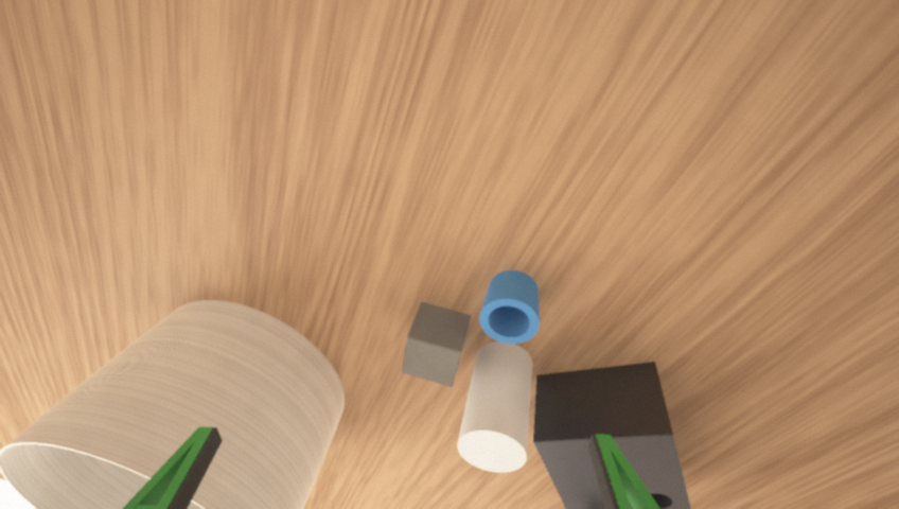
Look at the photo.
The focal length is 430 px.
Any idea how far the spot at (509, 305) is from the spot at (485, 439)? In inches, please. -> 2.8
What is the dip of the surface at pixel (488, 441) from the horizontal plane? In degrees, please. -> 0
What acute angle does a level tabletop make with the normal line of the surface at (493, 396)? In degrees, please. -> 0
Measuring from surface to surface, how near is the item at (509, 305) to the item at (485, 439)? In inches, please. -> 1.0
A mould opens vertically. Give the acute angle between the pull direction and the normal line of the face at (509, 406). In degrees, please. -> 90
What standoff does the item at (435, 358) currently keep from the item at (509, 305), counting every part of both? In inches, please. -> 0.7
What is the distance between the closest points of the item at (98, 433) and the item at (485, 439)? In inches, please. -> 4.2
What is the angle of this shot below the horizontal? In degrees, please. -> 54
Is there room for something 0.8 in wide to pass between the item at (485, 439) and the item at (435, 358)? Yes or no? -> no
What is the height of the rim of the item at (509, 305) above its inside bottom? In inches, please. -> 0.9
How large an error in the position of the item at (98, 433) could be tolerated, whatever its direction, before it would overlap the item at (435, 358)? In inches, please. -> 3.0
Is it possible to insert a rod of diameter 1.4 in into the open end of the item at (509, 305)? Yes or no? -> no
